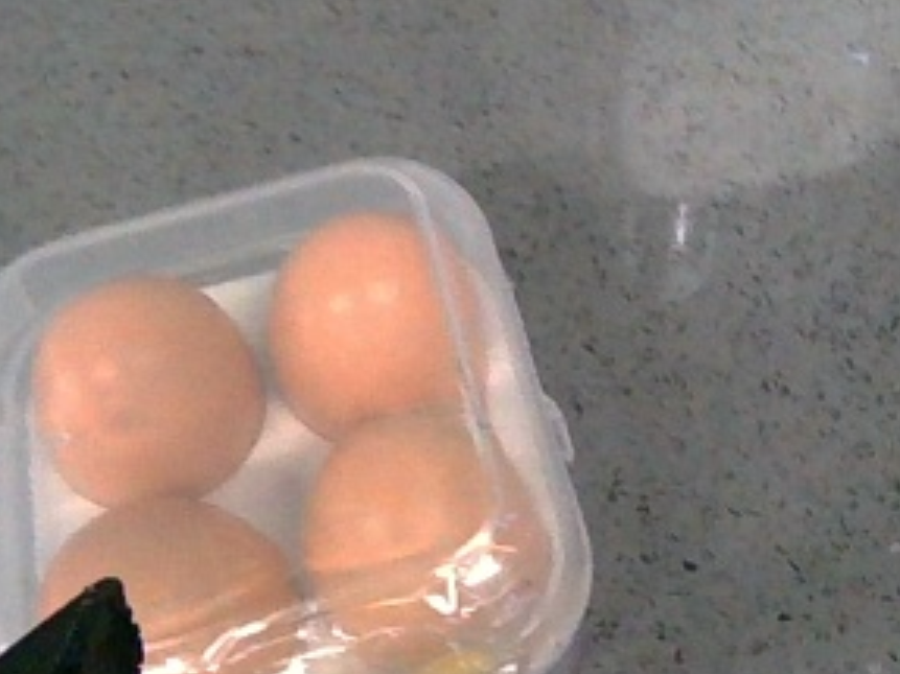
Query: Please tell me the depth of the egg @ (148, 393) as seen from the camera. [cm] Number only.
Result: 21.6
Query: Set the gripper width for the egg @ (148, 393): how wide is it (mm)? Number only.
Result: 38
